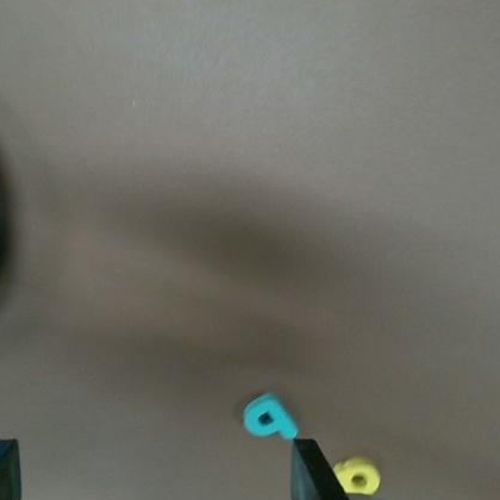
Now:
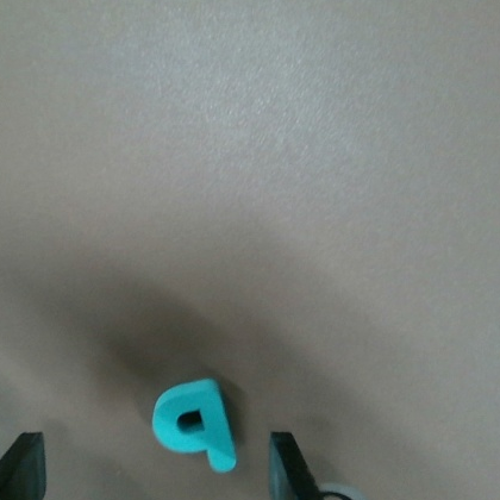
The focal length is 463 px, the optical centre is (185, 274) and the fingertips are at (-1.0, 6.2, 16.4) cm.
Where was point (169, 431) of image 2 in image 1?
[254, 425]
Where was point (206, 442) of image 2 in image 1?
[277, 426]
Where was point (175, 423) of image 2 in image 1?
[257, 421]
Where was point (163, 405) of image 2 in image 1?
[244, 411]
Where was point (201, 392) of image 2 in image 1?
[267, 401]
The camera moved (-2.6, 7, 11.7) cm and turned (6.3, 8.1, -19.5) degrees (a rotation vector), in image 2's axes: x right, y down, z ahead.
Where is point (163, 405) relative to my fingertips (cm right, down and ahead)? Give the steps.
Match in image 1: (244, 411)
Lens distortion: small
Corrected for the turn = (244, 411) rotated by (-6.3, -8.1, 19.5) degrees = (121, 469)
Parallax in y = 469 - 405 = 64 px
Pixels from centre = 469 - 274 = 195 px
Depth = (focal length × move down - pixels from centre × move ahead) / parallax = (463 × 7 - 195 × 11.7) / 64 = (3241 - 2281.5) / 64 = 959.5 / 64 = 15.0 cm
Right of the camera = (x - centre x) × depth / focal length = (163 - 185) × 15.0 / 463 = -0.7 cm
Down from the camera = (y - centre y) × depth / focal length = (405 - 274) × 15.0 / 463 = 4.2 cm
Offset = (right, down, depth) - fingertips = (-0.7, 4.2, 15.0) - (-1.0, 6.2, 16.4) = (0.3, -2.0, -1.4) cm
Would closing now pinch that exact spot? no
